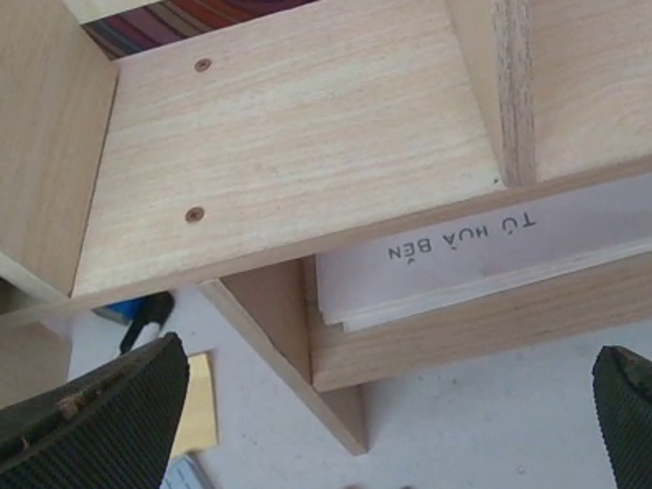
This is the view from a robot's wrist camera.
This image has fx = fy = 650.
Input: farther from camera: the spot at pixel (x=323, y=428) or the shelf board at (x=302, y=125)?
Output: The spot at pixel (x=323, y=428)
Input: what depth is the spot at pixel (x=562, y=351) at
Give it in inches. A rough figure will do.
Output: 18 inches
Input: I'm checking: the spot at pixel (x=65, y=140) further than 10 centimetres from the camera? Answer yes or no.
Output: Yes
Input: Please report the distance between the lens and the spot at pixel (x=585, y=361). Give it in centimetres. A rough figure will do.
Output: 44 centimetres
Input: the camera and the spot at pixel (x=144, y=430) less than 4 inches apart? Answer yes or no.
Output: No
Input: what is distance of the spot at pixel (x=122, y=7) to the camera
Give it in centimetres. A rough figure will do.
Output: 32 centimetres
